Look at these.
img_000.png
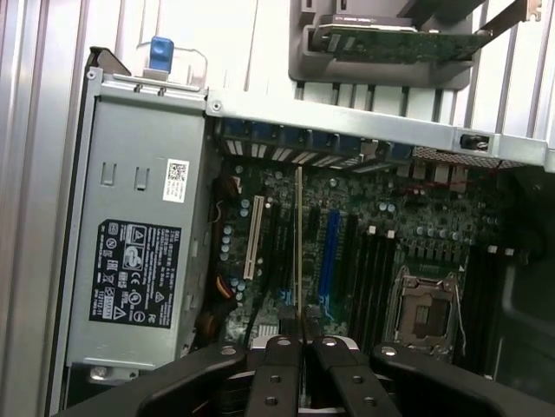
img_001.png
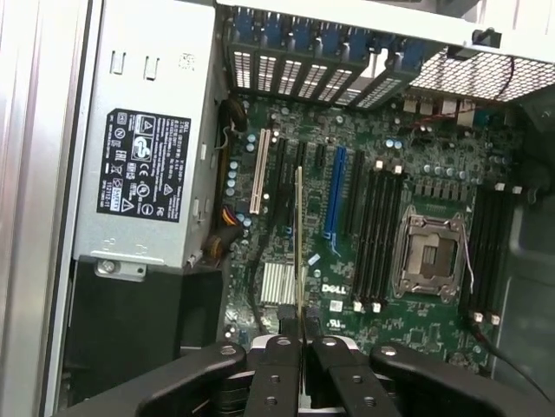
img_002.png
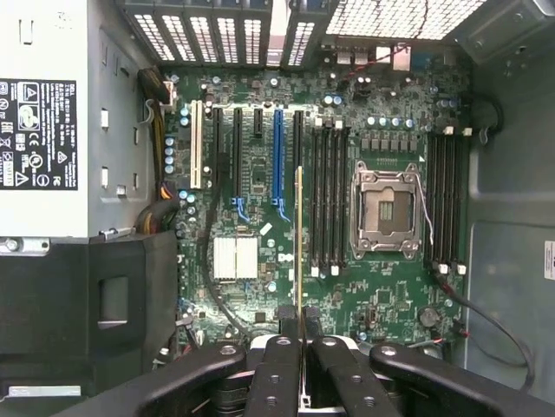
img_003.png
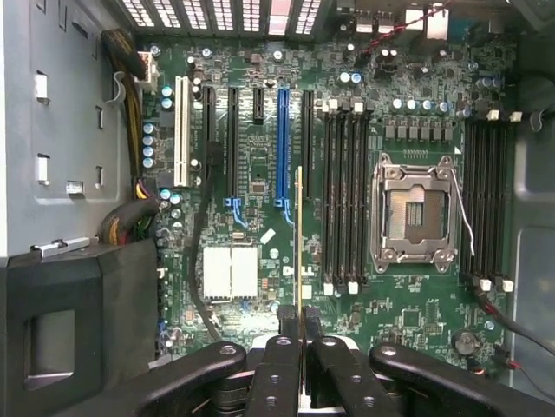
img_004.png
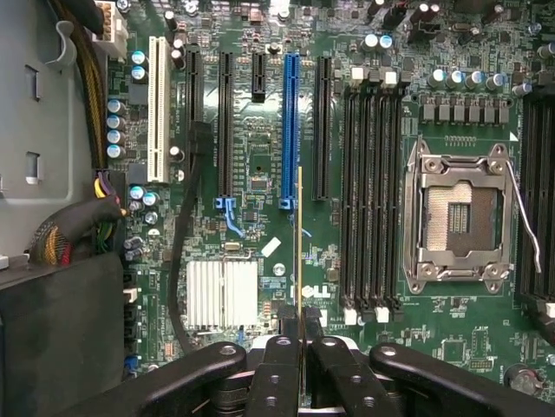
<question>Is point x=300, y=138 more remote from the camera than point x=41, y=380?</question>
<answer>Yep</answer>
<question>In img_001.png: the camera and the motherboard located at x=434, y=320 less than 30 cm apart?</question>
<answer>Nope</answer>
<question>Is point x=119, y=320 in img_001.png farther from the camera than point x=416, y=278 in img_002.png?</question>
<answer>Nope</answer>
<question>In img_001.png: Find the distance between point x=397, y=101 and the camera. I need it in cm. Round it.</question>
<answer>36 cm</answer>
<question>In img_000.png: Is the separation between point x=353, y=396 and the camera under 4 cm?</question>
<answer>Nope</answer>
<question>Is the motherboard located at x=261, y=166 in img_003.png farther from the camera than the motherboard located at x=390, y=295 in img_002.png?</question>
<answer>Nope</answer>
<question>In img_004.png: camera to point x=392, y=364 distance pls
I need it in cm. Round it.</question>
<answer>9 cm</answer>
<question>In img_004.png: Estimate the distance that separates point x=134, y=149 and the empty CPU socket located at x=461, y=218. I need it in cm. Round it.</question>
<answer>22 cm</answer>
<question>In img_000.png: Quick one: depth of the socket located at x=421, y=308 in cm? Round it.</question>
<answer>37 cm</answer>
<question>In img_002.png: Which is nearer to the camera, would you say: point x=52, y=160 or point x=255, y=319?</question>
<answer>Point x=52, y=160</answer>
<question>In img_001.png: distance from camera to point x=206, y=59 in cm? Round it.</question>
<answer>21 cm</answer>
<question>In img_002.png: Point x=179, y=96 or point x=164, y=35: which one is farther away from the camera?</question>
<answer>Point x=179, y=96</answer>
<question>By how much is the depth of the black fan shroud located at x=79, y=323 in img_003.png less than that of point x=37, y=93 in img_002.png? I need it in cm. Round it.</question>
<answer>4 cm</answer>
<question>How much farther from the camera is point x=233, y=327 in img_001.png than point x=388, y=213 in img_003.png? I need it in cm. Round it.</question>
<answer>7 cm</answer>
